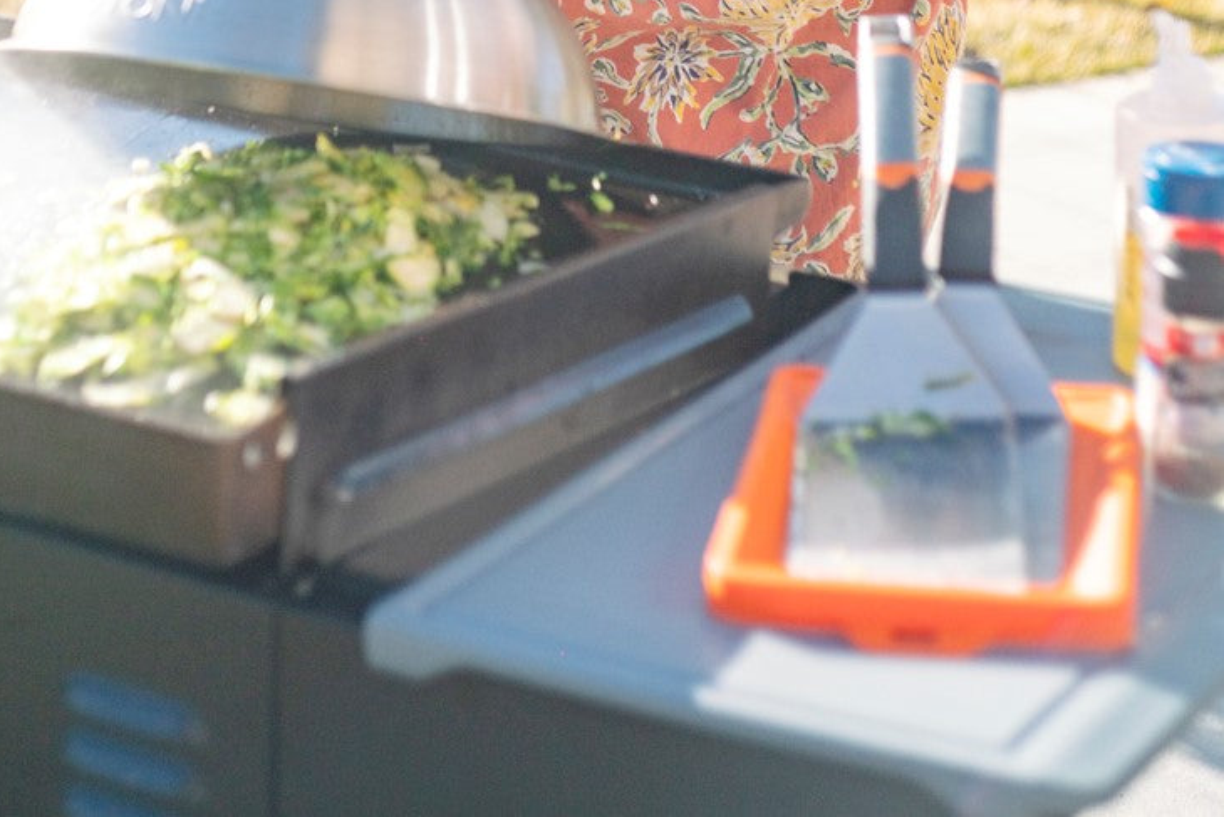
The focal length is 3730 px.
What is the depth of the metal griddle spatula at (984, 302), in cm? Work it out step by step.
Edges: (954, 74), (1050, 579)
True size ≈ 27.0 cm
Size in the image = √((1050 - 954)² + (579 - 74)²) = 514 px
Distance = focal length · true size / size in the image = 3730 · 27.0 / 514 = 195.9 cm
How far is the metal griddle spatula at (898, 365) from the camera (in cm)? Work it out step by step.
Edges: (905, 19), (866, 582)
True size ≈ 28.9 cm
Size in the image = √((905 - 866)² + (582 - 19)²) = 564 px
Distance = focal length · true size / size in the image = 3730 · 28.9 / 564 = 191.1 cm
